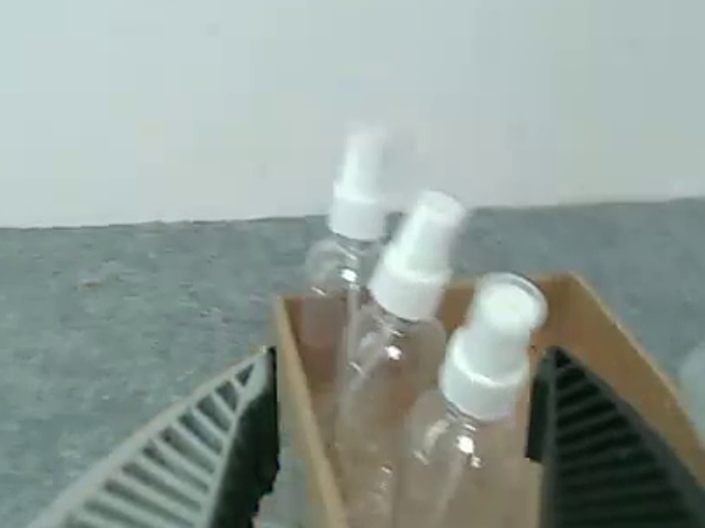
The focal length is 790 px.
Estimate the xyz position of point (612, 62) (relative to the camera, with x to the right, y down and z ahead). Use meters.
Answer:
(0.195, -0.151, 0.588)

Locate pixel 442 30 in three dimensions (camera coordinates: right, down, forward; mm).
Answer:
(62, -160, 538)

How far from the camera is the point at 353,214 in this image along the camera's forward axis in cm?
31.7

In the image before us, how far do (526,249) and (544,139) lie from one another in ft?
0.323

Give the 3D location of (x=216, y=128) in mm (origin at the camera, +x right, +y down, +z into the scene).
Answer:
(-92, -92, 533)

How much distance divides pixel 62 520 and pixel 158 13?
0.437 metres

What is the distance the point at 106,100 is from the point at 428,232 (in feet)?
1.027

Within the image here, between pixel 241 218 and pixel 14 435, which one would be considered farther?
pixel 241 218

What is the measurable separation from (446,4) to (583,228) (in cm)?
20.1

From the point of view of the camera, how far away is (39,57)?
474 millimetres

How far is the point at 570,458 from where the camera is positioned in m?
0.100

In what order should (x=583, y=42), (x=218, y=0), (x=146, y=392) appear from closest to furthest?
(x=146, y=392)
(x=218, y=0)
(x=583, y=42)

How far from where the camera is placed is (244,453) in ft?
0.350

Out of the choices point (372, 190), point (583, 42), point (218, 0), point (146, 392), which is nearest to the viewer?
point (372, 190)

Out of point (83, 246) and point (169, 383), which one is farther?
point (83, 246)

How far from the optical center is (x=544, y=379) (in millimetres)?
119

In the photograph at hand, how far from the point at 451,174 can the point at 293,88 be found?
148 millimetres

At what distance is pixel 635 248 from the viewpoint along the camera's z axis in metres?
0.585

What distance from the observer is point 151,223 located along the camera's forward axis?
532mm

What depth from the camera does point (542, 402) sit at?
117 mm

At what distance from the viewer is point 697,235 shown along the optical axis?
0.610m

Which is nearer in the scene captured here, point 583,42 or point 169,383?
point 169,383

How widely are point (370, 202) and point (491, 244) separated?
0.912 ft
